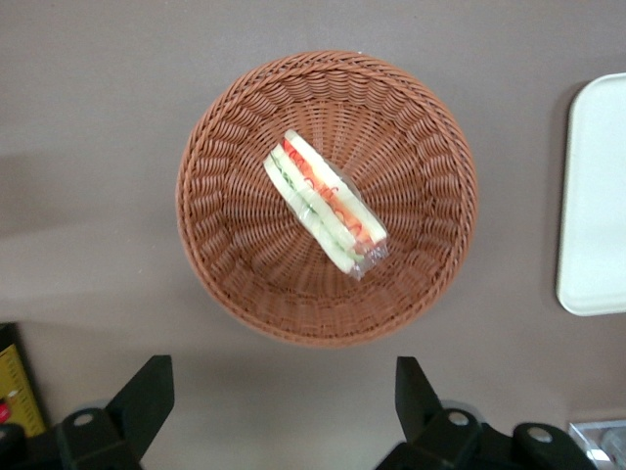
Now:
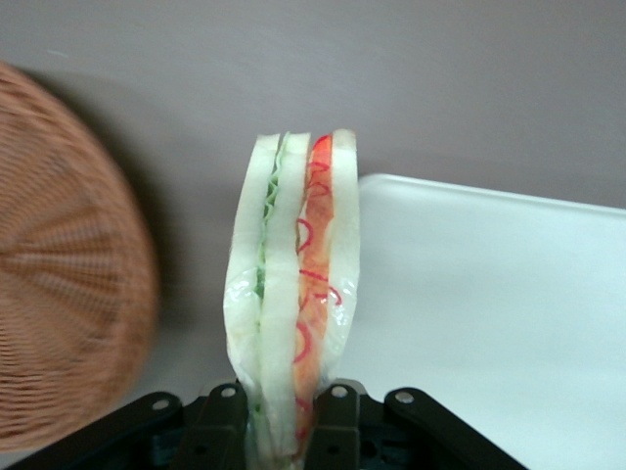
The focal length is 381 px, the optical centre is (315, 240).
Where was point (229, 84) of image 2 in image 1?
[482, 41]
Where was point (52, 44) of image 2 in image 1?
[358, 46]
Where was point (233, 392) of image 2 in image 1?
on the gripper
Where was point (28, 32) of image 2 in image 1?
[343, 43]
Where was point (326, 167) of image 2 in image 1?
out of view
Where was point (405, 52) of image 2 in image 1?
out of view
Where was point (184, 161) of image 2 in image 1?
[455, 105]
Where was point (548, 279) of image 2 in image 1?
out of view
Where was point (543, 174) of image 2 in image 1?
out of view
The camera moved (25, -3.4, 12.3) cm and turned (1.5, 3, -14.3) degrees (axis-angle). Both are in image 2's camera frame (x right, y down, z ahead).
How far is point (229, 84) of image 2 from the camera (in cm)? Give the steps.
Same point in image 1: (482, 41)
Lens distortion: small
With the camera's turn undone = (482, 41) rotated by (-1.5, -3, 14.3) degrees = (498, 101)
Parallax in x = 498 - 229 = 269 px
Pixels from centre = 498 - 315 = 183 px
Depth = (focal length * move right - pixels from centre * move ahead) / parallax = (381 * 25 - 183 * 12.3) / 269 = (9525 - 2250.9) / 269 = 7274.1 / 269 = 27.0 cm
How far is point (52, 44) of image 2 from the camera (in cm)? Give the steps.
Same point in image 1: (358, 46)
Lens distortion: small
With the camera's turn undone = (358, 46) rotated by (-1.5, -3, 14.3) degrees = (382, 73)
Parallax in x = 382 - 52 = 330 px
Pixels from centre = 382 - 315 = 67 px
Depth = (focal length * move right - pixels from centre * move ahead) / parallax = (381 * 25 - 67 * 12.3) / 330 = (9525 - 824.1) / 330 = 8700.9 / 330 = 26.4 cm
